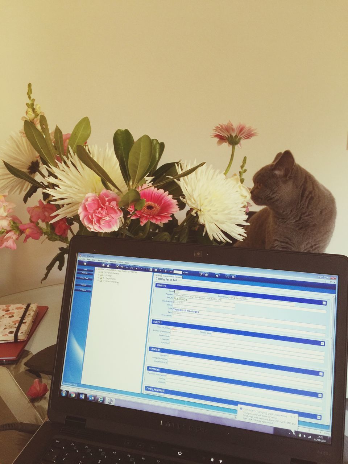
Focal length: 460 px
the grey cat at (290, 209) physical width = 19.2cm
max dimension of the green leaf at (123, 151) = 8.4cm
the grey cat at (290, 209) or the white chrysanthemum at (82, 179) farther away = The grey cat
